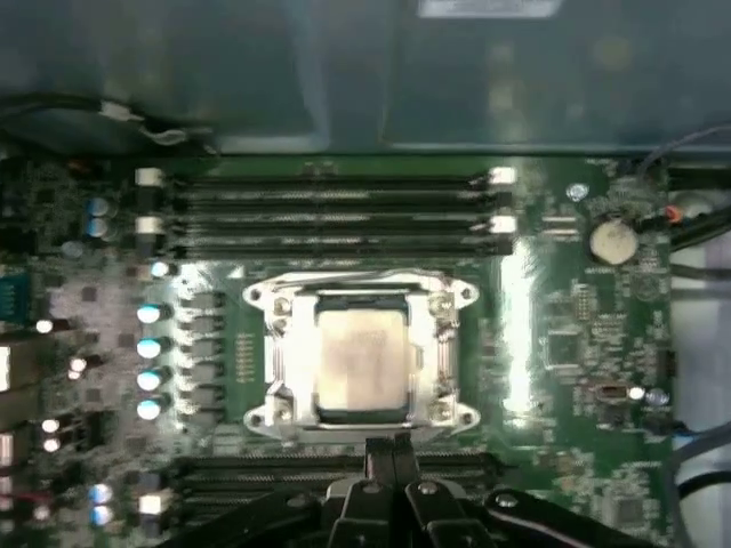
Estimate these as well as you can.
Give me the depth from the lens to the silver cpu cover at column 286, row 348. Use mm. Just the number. 197
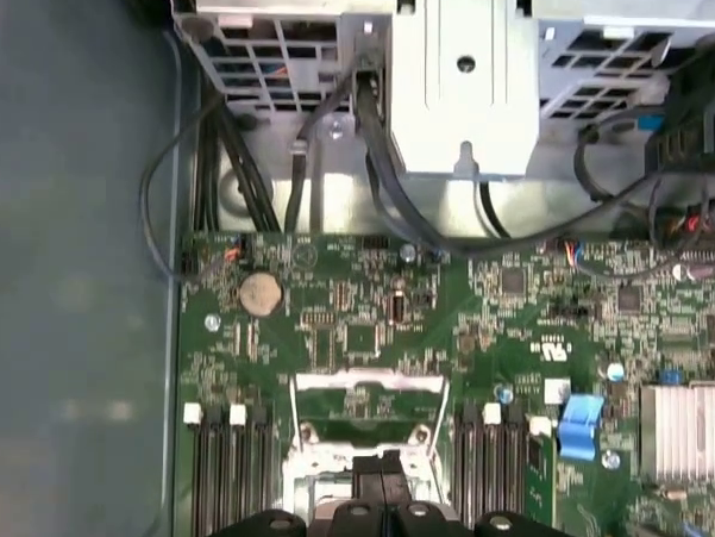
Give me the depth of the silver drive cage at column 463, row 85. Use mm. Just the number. 154
